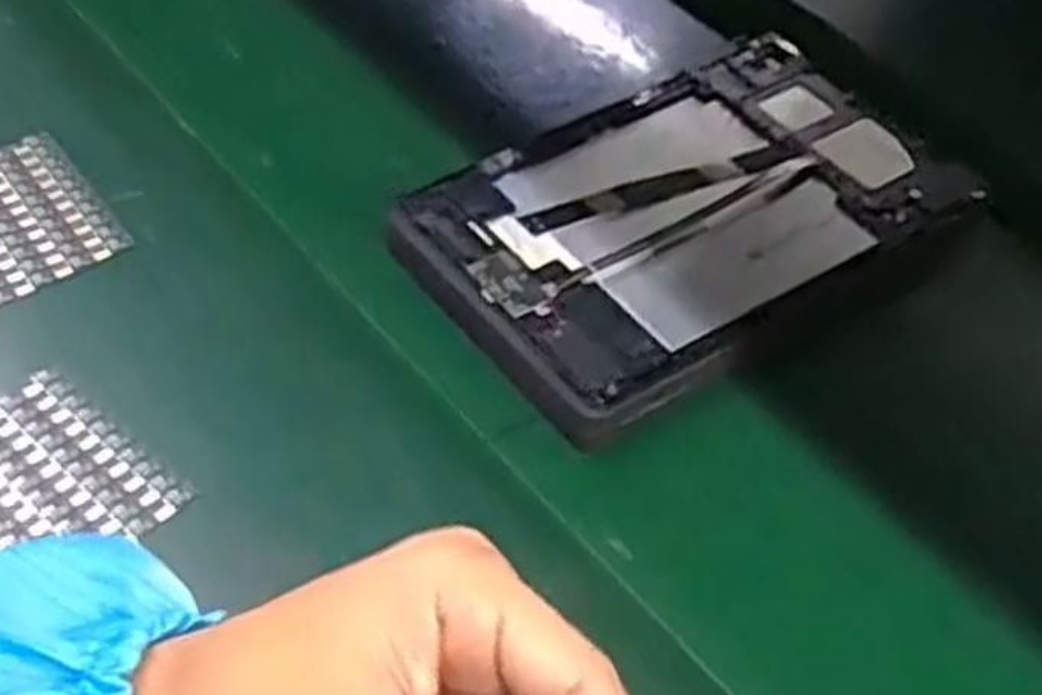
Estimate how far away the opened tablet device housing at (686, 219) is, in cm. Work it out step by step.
Opposite edges: (388, 242), (983, 189)
Physical span ≈ 28.3 cm
Span in pixels = √((983 - 388)² + (242 - 189)²) = 597 px
Focal length ≈ 1170 px
Depth = focal length × physical span / span in pixels = 1170 × 28.3 / 597 = 55.5 cm
